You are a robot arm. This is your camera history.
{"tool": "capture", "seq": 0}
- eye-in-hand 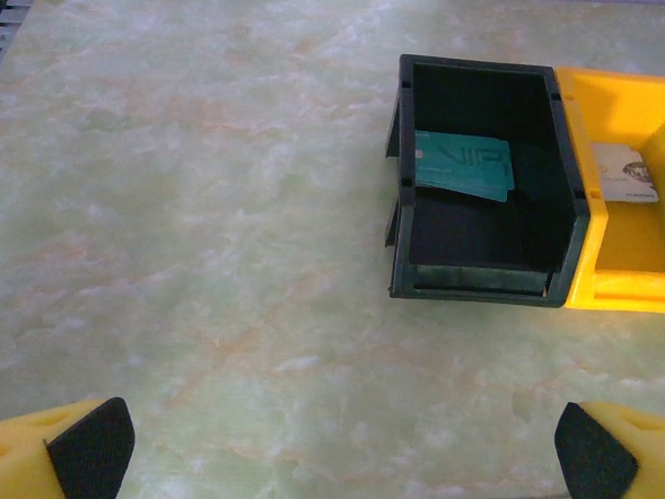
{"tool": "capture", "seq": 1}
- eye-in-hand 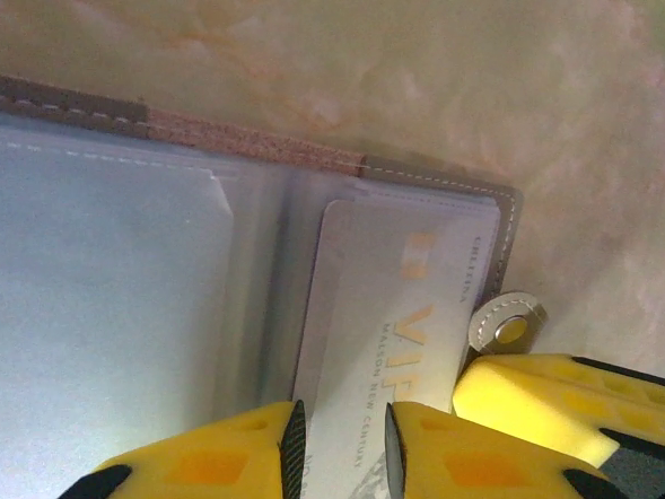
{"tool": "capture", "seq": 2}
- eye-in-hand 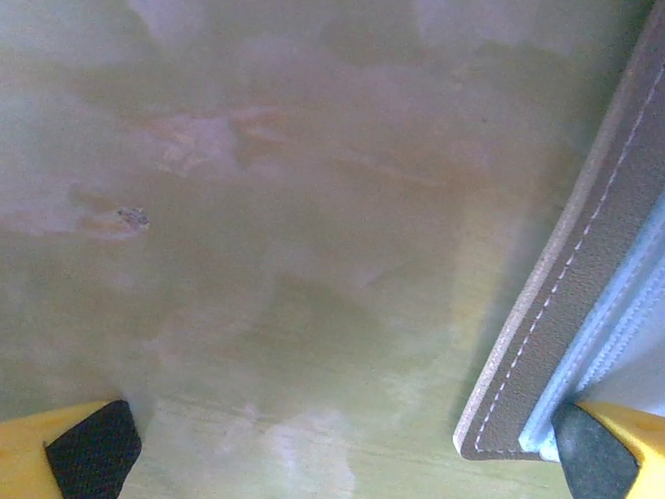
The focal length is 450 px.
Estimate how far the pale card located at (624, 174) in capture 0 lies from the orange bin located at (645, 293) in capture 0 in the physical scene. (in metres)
approximately 0.131m
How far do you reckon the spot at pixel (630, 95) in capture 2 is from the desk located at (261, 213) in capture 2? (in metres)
approximately 0.061m
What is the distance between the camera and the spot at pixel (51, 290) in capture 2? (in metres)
approximately 0.079m
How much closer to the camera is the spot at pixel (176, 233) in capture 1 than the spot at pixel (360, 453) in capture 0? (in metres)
0.203m
